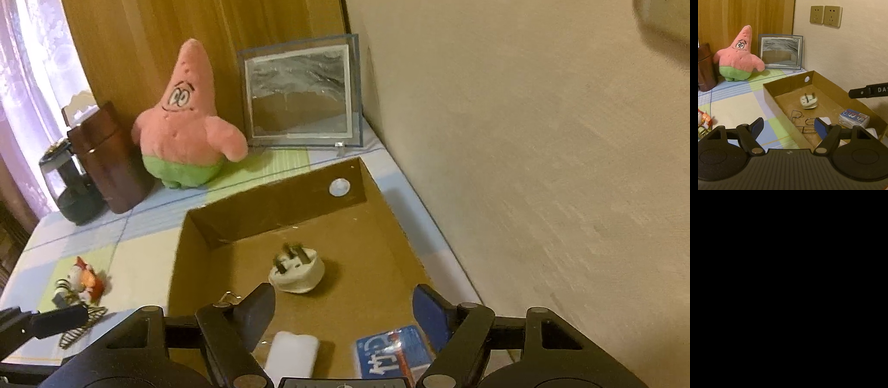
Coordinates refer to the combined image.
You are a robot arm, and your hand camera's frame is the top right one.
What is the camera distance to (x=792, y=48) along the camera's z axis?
1.624 feet

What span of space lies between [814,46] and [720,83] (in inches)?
18.04

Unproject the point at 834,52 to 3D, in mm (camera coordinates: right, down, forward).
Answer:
(161, -163, 383)

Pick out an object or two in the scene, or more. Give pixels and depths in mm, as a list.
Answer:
- pink star plush (739,56): 366 mm
- small figurine (701,117): 227 mm
- white plug adapter (809,101): 333 mm
- shallow cardboard box (772,87): 341 mm
- wall (851,51): 317 mm
- blue card pack (854,118): 252 mm

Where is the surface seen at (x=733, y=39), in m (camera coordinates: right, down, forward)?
(-0.274, -0.256, 0.407)

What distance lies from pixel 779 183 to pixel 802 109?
0.301m

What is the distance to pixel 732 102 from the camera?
13.12 inches

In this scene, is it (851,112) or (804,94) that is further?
(804,94)

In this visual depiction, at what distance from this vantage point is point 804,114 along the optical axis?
1.045 feet

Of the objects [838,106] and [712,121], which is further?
[838,106]

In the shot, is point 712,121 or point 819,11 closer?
point 712,121

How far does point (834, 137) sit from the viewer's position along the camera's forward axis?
7.6cm

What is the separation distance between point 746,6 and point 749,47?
0.698 ft

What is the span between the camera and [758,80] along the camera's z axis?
17.72 inches

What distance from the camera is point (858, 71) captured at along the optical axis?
316 millimetres

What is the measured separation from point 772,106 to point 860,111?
0.265 m

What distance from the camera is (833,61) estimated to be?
398 millimetres

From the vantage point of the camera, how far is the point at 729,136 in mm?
82
